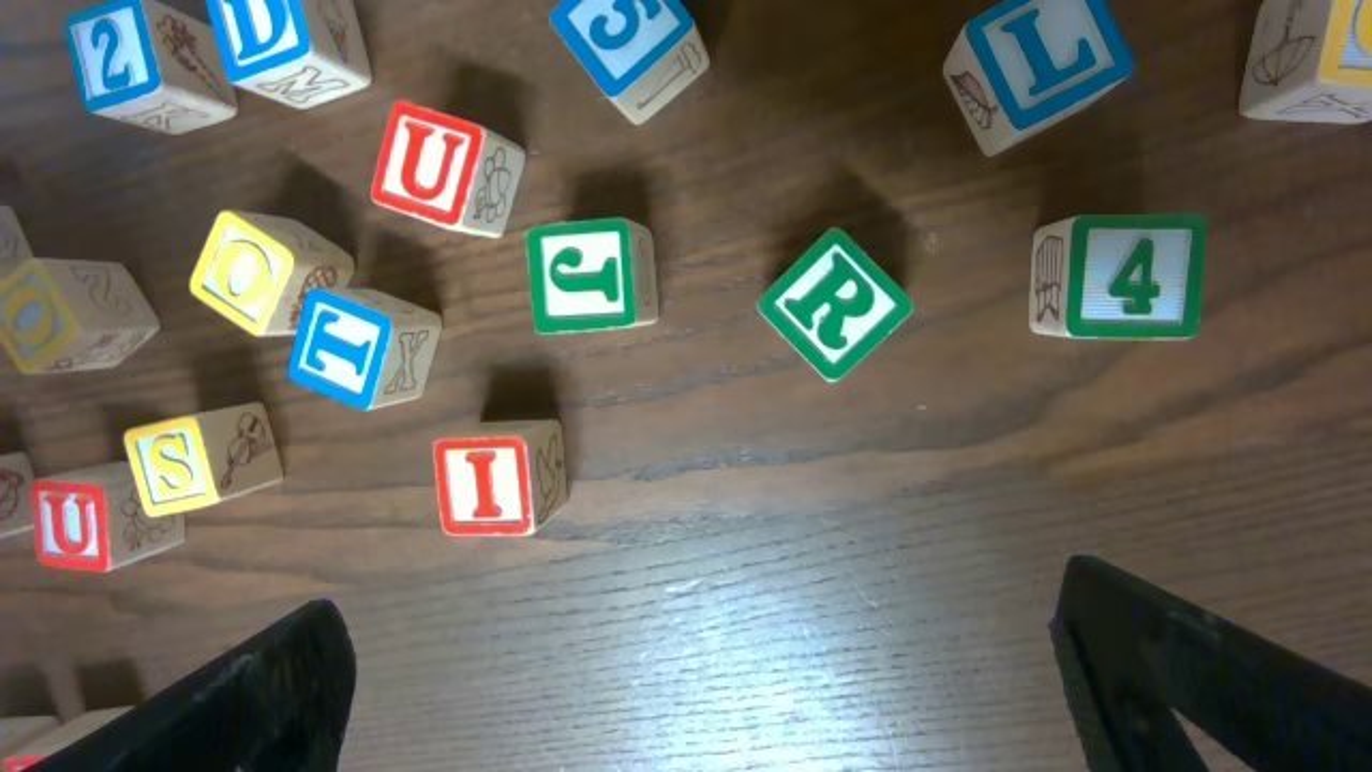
### Suppose this photo were printed on window glass so it reads correctly from indoors. Seen from indoors, is the wooden cube @ column 502, row 464 to the left or right of the block @ column 837, row 307?
1) left
2) right
1) left

### Which half of the photo should I crop off to keep the yellow-topped cube @ column 269, row 258, left or right?
1) left
2) right
2) right

### If the image's left-right axis were kept as is, which side of the wooden cube @ column 502, row 464 would the block @ column 837, row 307 be on: right or left?
1) right
2) left
1) right

### With x growing to the right, is centre_x minus the yellow-topped cube @ column 269, row 258's x greater than zero?
1) no
2) yes
2) yes

